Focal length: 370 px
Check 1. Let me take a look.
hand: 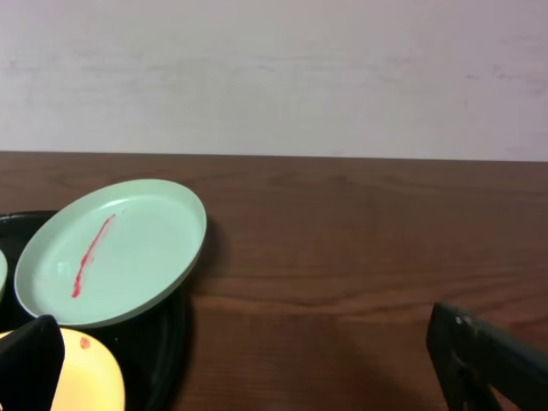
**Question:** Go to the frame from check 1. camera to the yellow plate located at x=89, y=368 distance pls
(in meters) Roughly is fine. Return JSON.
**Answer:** {"value_m": 0.24}

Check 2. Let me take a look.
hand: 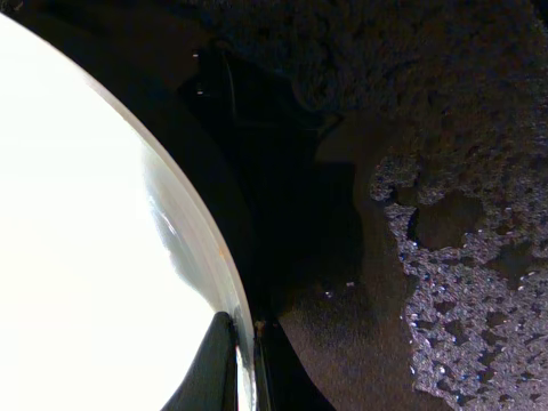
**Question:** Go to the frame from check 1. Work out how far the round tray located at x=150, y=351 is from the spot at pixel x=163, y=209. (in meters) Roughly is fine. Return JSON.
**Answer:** {"value_m": 0.16}

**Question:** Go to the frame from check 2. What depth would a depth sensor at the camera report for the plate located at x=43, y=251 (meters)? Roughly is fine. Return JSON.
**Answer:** {"value_m": 0.10}

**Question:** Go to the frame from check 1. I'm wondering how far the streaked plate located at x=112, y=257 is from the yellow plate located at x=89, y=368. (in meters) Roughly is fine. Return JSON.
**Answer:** {"value_m": 0.12}

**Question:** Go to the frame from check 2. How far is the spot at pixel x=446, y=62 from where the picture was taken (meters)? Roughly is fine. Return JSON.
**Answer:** {"value_m": 0.08}

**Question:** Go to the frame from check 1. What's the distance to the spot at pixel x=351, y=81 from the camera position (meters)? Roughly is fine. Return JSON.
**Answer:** {"value_m": 0.55}

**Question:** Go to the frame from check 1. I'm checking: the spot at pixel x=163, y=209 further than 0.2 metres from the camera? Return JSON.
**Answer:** {"value": true}

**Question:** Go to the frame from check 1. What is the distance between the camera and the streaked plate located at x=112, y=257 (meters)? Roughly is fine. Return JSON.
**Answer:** {"value_m": 0.34}

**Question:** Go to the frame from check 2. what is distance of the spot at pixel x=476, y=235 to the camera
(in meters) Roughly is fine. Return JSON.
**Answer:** {"value_m": 0.09}

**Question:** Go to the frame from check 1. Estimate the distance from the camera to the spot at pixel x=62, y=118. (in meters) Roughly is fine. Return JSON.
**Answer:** {"value_m": 0.57}

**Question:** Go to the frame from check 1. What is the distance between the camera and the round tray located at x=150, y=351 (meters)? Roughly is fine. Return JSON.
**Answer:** {"value_m": 0.28}

